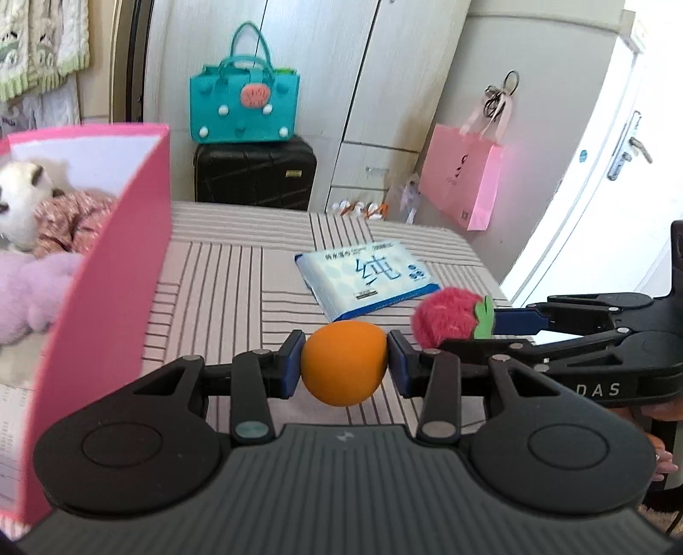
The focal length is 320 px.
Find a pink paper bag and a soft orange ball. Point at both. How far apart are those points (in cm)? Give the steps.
Pink paper bag: pixel (465, 179), depth ~ 85.7 cm
Soft orange ball: pixel (344, 364), depth ~ 12.5 cm
Gap across the image ~ 45.4 cm
Depth gap = 85.7 - 12.5 = 73.2 cm
Straight-line distance = sqrt(gap across the image**2 + depth gap**2) = sqrt(45.4**2 + 73.2**2) = 86.1 cm
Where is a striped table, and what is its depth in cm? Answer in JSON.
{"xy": [222, 273], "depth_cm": 26.6}
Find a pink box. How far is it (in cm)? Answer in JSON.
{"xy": [128, 265], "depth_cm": 15.8}
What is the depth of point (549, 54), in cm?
58.7
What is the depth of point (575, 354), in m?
0.120
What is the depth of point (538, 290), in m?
0.858
